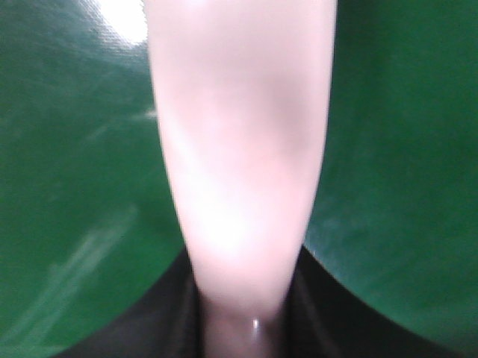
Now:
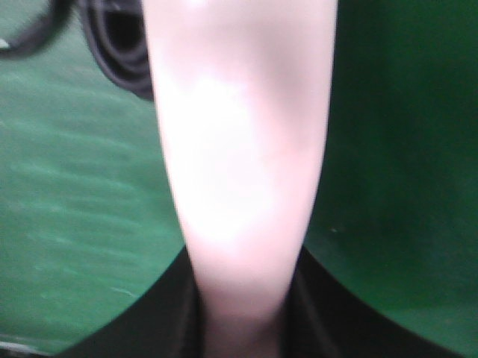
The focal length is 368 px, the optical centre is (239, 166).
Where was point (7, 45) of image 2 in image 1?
out of view
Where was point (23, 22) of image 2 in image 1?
out of view
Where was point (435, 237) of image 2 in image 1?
[114, 269]
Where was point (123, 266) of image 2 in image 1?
out of view
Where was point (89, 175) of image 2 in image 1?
out of view
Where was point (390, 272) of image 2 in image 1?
[84, 305]
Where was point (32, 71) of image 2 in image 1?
out of view
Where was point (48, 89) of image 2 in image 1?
out of view
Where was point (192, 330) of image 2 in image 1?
on the gripper
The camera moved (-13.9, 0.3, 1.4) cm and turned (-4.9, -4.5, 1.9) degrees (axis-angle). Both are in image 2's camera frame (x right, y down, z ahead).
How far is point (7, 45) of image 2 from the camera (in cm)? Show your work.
Match in image 1: out of view, so can't triangulate
Depth by eye ≈ 14.8 cm
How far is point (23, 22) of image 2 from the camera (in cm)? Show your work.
Match in image 1: out of view, so can't triangulate
Depth by eye ≈ 14.4 cm
